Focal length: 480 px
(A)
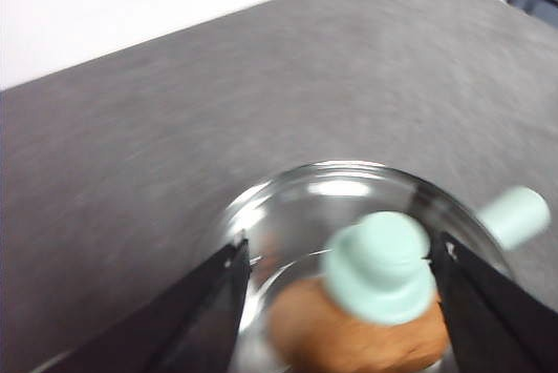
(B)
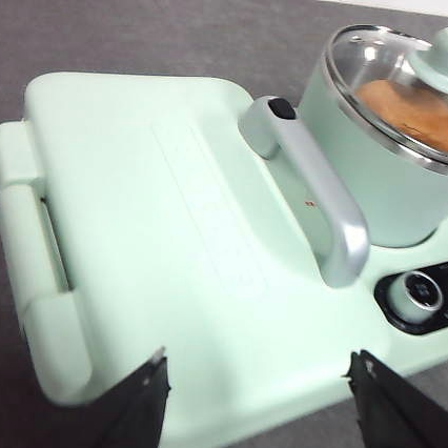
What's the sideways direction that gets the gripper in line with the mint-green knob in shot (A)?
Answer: right
